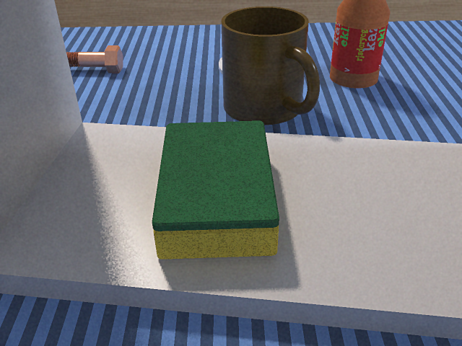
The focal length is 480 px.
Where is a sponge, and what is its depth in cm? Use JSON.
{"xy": [215, 192], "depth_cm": 27.6}
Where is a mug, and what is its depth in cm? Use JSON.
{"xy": [267, 65], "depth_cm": 38.9}
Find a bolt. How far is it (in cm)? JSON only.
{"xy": [98, 59], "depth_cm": 50.3}
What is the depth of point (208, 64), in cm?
52.7
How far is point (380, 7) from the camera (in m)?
0.436
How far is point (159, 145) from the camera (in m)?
0.368
